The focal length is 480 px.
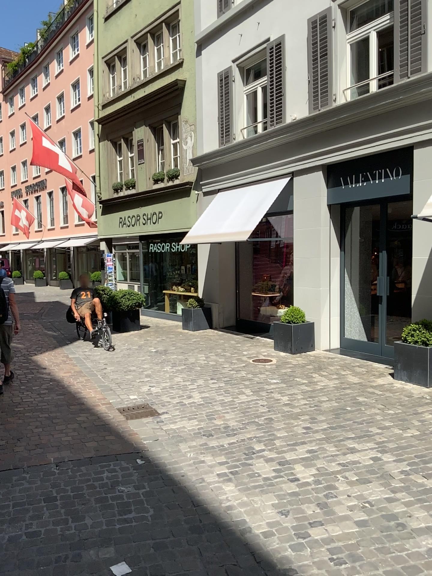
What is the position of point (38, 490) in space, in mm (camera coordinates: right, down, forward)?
(-1259, 1439, 3381)

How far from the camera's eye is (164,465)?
3.81 meters

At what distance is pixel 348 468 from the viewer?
146 inches

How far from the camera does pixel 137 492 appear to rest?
3.36 meters

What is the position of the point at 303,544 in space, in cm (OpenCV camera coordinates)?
(51, 150, 279)

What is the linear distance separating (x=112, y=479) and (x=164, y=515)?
0.67m

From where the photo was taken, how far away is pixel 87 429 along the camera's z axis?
4621 mm

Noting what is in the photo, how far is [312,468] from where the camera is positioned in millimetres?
3730

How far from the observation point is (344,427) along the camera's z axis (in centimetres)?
451

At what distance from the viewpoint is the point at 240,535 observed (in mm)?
2875

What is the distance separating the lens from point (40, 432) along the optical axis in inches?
180

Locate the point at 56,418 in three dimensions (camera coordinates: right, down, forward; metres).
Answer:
(-1.66, 1.36, 4.95)

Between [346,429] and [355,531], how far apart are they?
5.26 ft

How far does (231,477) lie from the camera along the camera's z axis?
11.8ft
